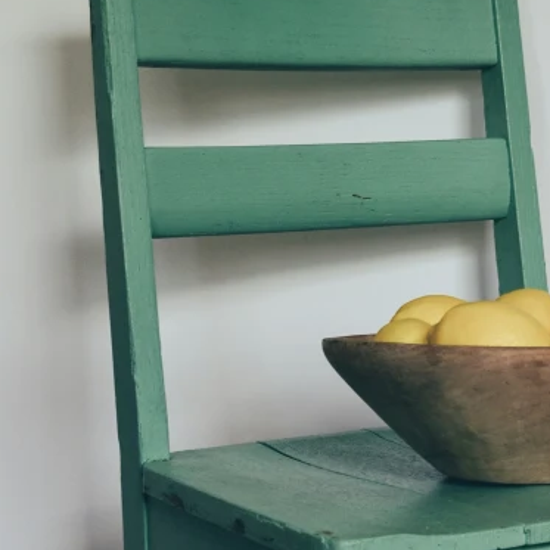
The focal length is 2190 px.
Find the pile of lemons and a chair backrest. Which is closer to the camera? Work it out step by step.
Pile of lemons: pixel (516, 323), depth ~ 138.5 cm
Chair backrest: pixel (292, 177), depth ~ 166.7 cm
Comparison: 138.5 < 166.7
Closer: pile of lemons
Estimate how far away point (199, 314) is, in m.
1.834
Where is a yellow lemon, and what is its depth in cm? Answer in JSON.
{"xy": [488, 328], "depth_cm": 137.7}
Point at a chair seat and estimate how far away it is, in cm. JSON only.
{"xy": [457, 518], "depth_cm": 134.4}
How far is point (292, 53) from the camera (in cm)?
168.4
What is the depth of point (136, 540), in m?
1.536
